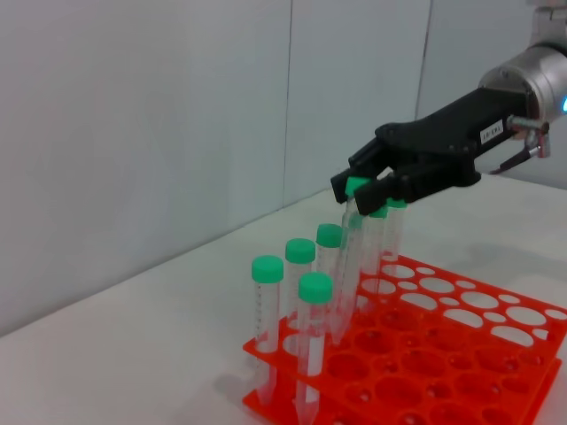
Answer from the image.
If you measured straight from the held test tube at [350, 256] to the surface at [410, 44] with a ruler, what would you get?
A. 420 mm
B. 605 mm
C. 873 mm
B
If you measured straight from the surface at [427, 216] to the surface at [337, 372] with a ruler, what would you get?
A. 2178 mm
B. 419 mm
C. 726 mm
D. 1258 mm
B
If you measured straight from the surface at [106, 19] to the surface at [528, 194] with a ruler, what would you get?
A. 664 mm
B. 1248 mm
A
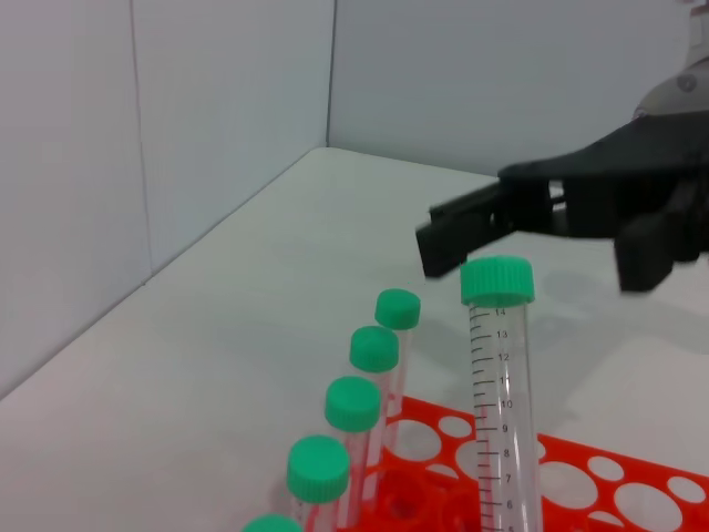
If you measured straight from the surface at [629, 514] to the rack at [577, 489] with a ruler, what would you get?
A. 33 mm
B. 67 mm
A
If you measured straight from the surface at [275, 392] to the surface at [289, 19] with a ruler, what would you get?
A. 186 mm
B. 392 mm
B
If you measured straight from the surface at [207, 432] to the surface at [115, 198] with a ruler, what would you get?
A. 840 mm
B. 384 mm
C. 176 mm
C
